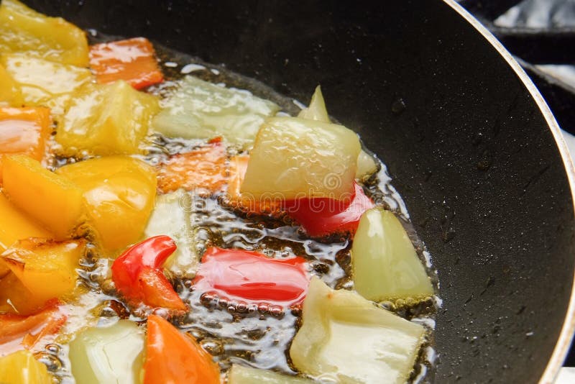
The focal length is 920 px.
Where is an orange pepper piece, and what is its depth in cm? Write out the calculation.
Position in the image: (126, 62)
Opposite edges: (90, 57), (159, 67)
Span in the image = √((159 − 90)² + (67 − 57)²) = 70 px
Physical span ≈ 2.7 cm
Distance from the camera = focal length × physical span ÷ span in the image = 920 × 2.7 ÷ 70 = 35.5 cm
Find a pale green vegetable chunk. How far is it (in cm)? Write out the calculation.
Position in the image: (212, 112)
Opposite edges: (162, 111), (272, 115)
Span in the image = √((272 − 162)² + (115 − 111)²) = 110 px
Physical span ≈ 4.0 cm
Distance from the camera = focal length × physical span ÷ span in the image = 920 × 4.0 ÷ 110 = 33.5 cm
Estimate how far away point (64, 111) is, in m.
0.323
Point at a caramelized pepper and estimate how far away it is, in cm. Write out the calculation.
Position in the image: (146, 274)
Opposite edges: (136, 244), (157, 306)
Span in the image = √((157 − 136)² + (306 − 244)²) = 65 px
Physical span ≈ 2.0 cm
Distance from the camera = focal length × physical span ÷ span in the image = 920 × 2.0 ÷ 65 = 28.3 cm
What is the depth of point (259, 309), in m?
0.275
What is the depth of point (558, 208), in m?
0.253
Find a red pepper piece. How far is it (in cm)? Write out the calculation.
Position in the image: (252, 277)
Opposite edges: (199, 270), (308, 284)
Span in the image = √((308 − 199)² + (284 − 270)²) = 110 px
Physical span ≈ 3.4 cm
Distance from the camera = focal length × physical span ÷ span in the image = 920 × 3.4 ÷ 110 = 28.4 cm
